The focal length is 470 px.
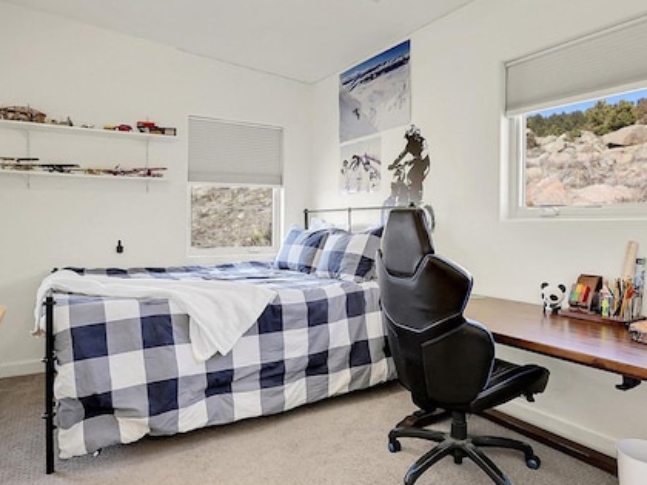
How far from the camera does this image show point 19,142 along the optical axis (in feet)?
11.4

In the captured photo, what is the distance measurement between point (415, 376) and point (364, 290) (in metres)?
1.08

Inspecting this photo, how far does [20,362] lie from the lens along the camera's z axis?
344 cm

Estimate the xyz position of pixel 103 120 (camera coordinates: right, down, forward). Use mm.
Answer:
(-1732, -954, 3749)

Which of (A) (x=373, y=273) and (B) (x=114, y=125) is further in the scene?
(B) (x=114, y=125)

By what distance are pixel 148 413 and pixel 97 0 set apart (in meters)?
2.79

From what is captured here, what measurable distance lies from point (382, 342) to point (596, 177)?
1548mm

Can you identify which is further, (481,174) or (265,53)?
(265,53)

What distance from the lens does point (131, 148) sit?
3.87 meters

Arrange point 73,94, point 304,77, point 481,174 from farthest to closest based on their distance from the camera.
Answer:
1. point 304,77
2. point 73,94
3. point 481,174

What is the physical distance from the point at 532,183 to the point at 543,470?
1541 mm

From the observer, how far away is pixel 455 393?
71.7 inches

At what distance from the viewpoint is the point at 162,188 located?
13.1ft

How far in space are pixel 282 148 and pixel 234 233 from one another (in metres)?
0.95

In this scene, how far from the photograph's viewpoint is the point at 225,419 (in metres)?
2.41

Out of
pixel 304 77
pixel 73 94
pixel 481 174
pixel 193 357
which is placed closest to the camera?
pixel 193 357

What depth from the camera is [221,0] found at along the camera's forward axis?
10.5 ft

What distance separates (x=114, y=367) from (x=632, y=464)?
2.19 m

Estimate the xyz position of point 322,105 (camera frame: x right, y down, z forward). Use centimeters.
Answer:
(-1, -131, 455)

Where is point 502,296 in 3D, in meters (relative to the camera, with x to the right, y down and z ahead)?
(1.07, 0.33, 2.76)

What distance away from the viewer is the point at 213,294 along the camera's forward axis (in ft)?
7.97

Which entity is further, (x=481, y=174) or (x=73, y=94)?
(x=73, y=94)

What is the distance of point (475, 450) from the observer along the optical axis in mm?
1980
